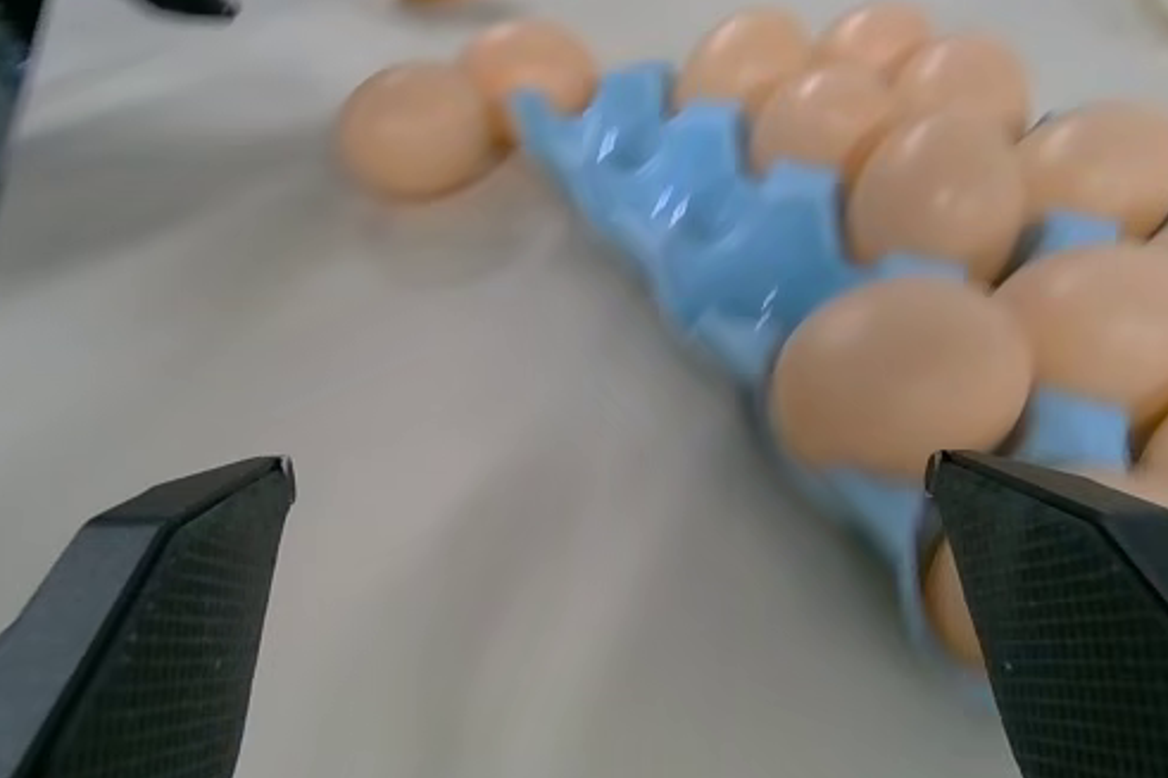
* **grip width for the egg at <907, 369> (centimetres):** 4.9
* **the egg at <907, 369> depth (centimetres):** 17.7
